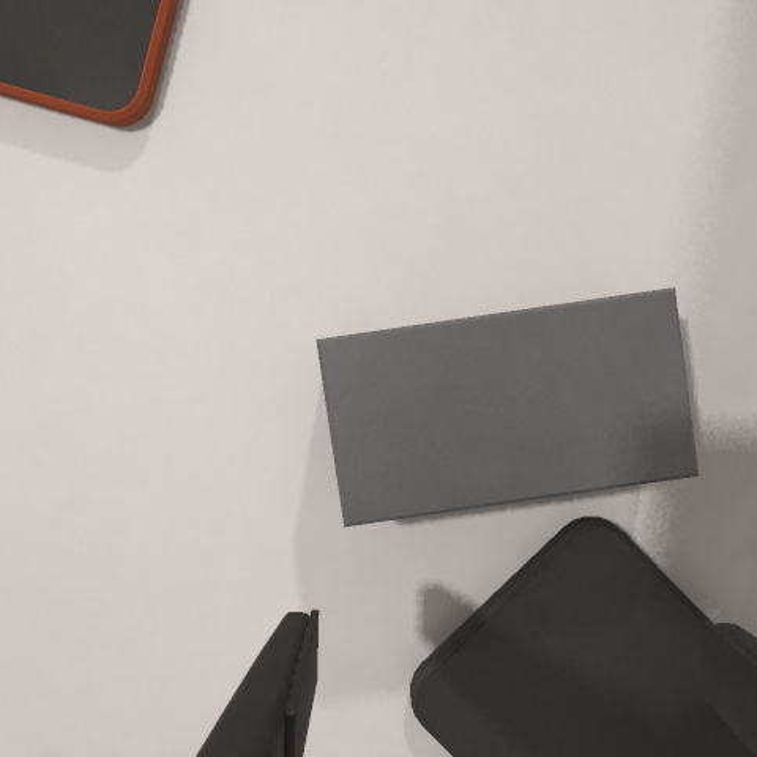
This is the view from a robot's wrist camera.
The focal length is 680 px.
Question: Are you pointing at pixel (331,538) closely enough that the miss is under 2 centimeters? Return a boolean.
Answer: False

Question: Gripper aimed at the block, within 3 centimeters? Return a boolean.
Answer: False

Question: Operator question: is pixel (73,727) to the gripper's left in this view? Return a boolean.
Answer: True

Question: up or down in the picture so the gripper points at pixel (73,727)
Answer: Down

